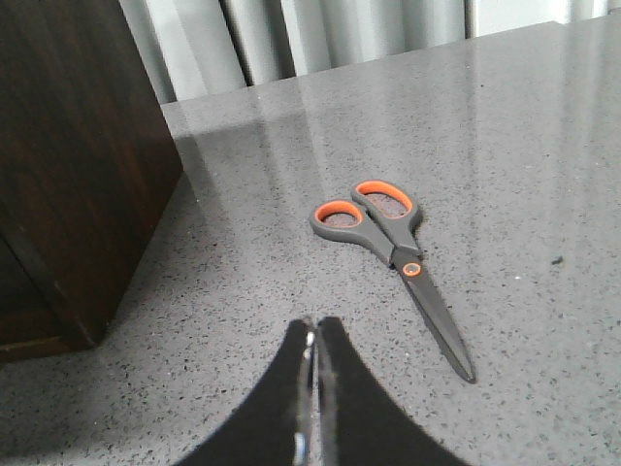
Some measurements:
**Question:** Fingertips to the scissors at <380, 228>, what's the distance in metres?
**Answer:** 0.24m away.

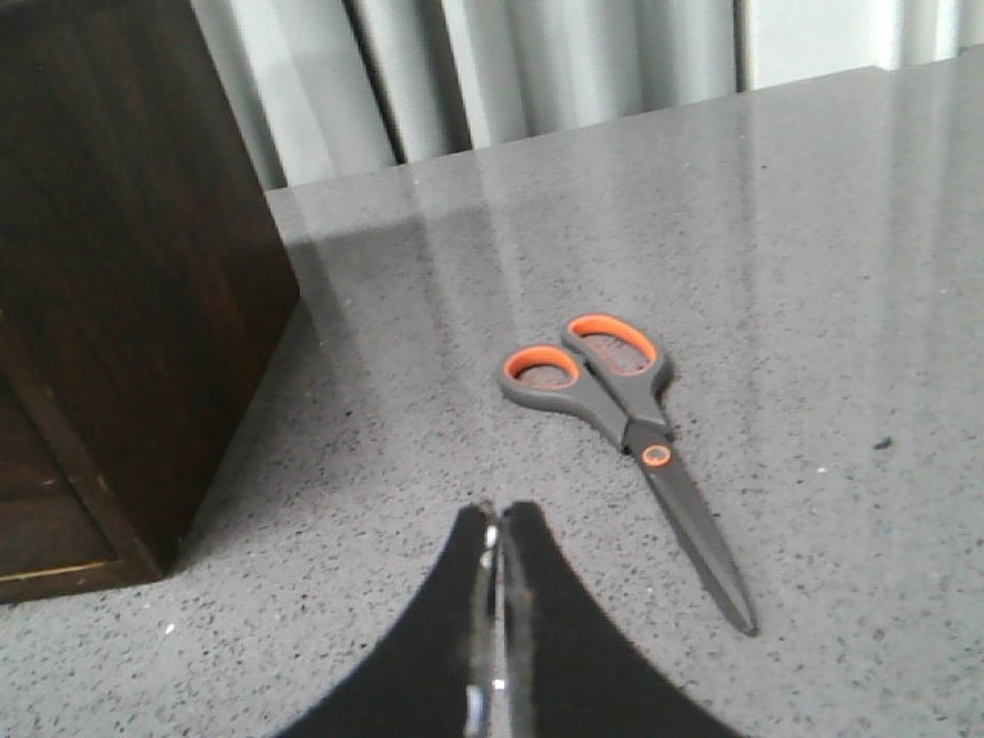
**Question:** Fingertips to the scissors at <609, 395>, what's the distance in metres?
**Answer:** 0.23m away.

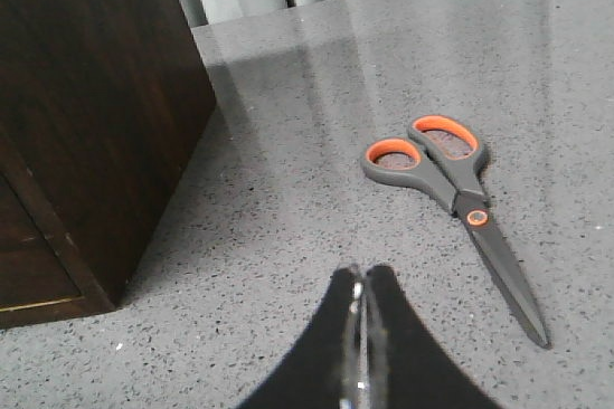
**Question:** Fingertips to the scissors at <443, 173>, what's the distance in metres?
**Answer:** 0.23m away.

